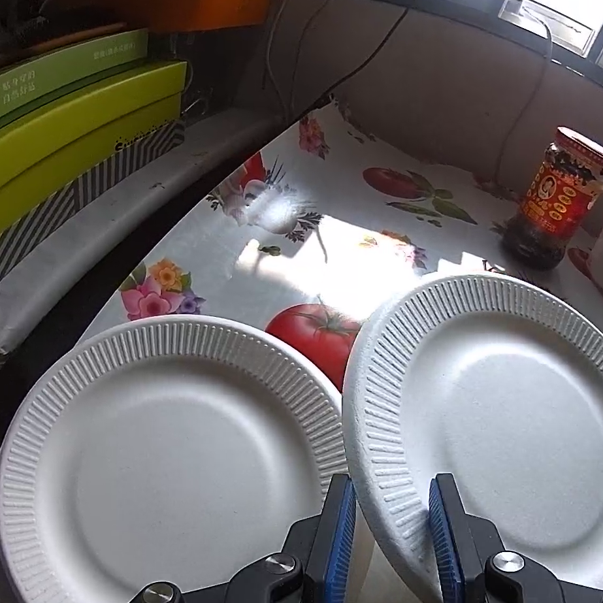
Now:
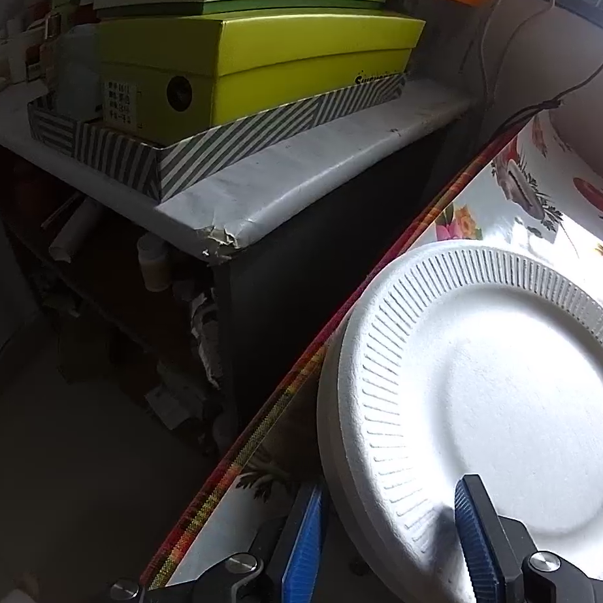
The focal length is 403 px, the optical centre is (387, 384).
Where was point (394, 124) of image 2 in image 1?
[159, 178]
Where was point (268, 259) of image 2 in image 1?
[57, 345]
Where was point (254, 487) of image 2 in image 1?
out of view
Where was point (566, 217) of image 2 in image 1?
[327, 219]
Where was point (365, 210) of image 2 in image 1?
hidden
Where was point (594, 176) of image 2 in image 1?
[402, 160]
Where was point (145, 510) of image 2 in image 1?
hidden
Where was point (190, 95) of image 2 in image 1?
out of view
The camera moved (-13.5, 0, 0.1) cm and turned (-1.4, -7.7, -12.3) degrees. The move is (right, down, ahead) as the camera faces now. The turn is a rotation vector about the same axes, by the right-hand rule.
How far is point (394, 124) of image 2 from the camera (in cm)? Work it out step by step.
Same point in image 1: (159, 178)
Lens distortion: too large to triangulate
Depth: about 32.5 cm
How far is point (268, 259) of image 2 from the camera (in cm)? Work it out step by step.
Same point in image 1: (57, 345)
Lens distortion: too large to triangulate
Depth: about 27.8 cm
